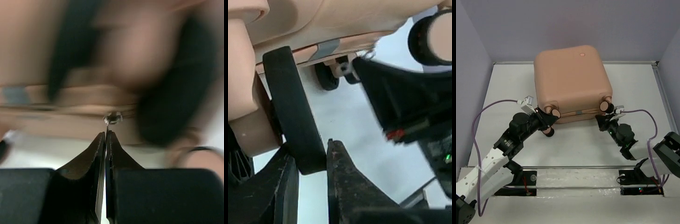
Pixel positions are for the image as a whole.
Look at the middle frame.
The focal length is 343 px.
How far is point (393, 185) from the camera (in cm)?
58.0
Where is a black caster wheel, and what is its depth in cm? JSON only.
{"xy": [294, 108], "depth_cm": 12.8}
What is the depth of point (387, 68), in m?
0.351
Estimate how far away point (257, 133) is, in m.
0.132
